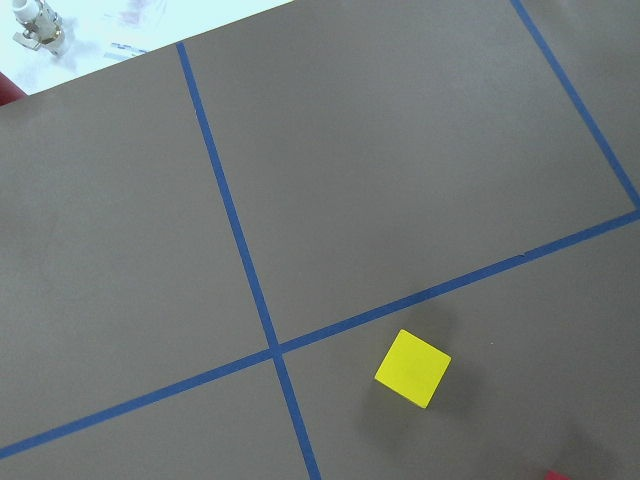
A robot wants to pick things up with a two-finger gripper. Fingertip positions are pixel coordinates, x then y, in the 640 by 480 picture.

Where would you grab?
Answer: [[375, 348], [445, 389]]

